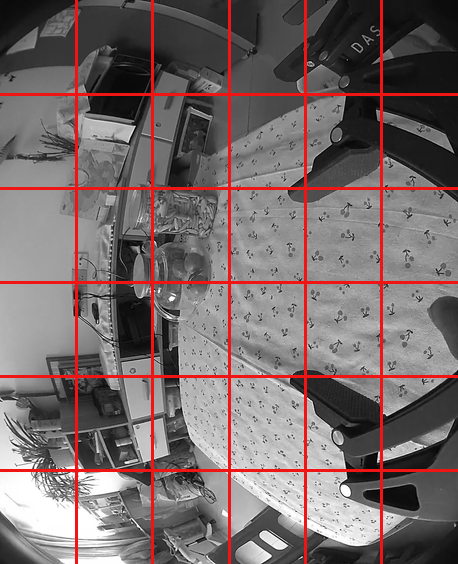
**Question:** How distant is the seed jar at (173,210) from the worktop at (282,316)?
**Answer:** The distance is about 0.25 m.

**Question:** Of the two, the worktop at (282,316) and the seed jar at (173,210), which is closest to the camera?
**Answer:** The worktop is nearer the lens.

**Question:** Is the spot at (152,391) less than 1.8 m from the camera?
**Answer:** yes

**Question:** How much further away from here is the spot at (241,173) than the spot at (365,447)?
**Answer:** 0.29 m.

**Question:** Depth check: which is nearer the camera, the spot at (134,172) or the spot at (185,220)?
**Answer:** The spot at (185,220), it seems.

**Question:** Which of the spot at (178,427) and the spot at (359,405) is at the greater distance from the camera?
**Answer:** The spot at (178,427) is deeper.

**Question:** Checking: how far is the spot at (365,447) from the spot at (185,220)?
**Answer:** About 0.39 m, straight-line.

